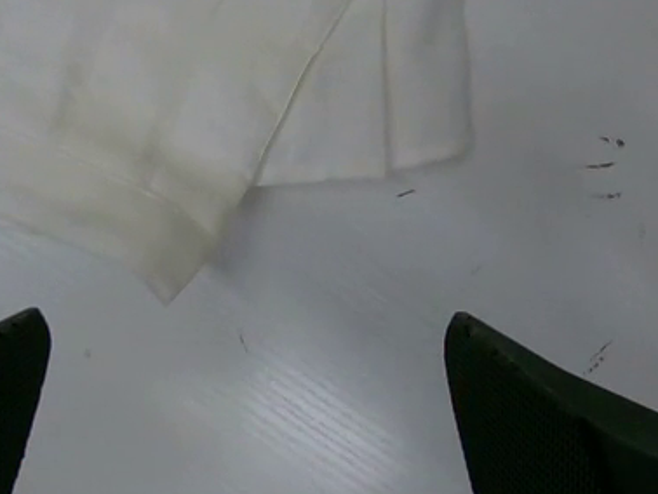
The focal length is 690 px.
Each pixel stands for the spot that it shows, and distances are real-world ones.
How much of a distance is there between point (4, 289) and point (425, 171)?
193 mm

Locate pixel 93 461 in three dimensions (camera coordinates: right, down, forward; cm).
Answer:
(-11.6, 10.6, 32.5)

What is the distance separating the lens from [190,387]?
31.4cm

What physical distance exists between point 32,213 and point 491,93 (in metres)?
0.199

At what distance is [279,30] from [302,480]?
0.689ft

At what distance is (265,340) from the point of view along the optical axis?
0.308m

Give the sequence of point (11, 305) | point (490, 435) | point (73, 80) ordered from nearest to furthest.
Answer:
1. point (490, 435)
2. point (73, 80)
3. point (11, 305)

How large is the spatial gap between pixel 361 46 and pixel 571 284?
13.8 cm

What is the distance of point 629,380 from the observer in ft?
1.057

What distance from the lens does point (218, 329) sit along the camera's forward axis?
0.306 m

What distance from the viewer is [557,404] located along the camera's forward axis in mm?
96

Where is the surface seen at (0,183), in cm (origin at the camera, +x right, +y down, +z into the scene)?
(-14.1, -2.7, 28.0)

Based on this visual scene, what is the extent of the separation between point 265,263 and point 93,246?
76 millimetres

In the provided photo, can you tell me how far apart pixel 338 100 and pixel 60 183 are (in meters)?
0.123

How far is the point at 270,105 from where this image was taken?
27.7 centimetres

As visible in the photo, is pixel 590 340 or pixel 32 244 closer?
pixel 32 244

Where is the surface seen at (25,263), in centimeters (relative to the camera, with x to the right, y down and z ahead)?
(-13.6, 0.8, 29.2)

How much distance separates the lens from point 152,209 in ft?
0.943

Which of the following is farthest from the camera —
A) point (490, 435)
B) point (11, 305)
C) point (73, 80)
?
point (11, 305)

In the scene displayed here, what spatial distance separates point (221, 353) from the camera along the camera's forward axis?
1.016 ft

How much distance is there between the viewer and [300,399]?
31.8 cm

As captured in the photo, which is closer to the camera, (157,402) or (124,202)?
(124,202)

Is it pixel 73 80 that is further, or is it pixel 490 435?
pixel 73 80
